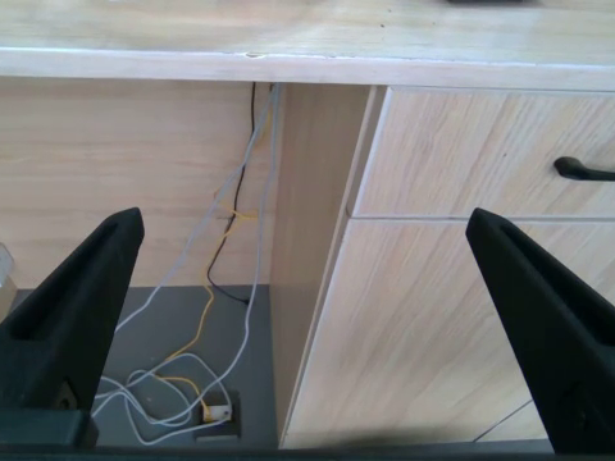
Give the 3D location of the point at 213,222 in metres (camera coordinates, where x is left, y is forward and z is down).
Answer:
(0.245, 1.093, -0.020)

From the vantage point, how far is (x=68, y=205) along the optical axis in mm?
1005

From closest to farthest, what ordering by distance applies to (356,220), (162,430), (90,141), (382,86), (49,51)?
(49,51) → (382,86) → (356,220) → (90,141) → (162,430)

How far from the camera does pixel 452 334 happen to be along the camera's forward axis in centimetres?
57.8

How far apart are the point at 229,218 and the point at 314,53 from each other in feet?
2.776

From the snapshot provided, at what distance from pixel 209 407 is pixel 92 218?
57.1 centimetres

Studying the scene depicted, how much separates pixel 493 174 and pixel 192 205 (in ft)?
2.684

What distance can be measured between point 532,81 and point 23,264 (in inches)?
50.96

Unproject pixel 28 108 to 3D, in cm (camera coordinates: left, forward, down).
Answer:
(55.8, 81.1, -24.6)

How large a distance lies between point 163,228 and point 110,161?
0.234m

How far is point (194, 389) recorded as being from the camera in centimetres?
109.7

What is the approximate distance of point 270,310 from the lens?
116.3 cm

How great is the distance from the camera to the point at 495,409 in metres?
0.843

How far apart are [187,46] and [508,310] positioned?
23.5cm

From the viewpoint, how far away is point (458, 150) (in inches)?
12.95

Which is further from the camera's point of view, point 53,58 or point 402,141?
point 402,141

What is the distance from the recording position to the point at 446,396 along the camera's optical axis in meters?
0.764

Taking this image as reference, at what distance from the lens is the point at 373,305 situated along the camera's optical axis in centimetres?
49.5

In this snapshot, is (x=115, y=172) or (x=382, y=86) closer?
(x=382, y=86)

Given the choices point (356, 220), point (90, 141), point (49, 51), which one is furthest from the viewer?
point (90, 141)

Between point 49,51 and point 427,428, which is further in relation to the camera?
point 427,428

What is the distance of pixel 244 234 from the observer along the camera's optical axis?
113.9 cm

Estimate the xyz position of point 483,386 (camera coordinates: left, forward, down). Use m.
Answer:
(-0.302, 0.741, 0.269)
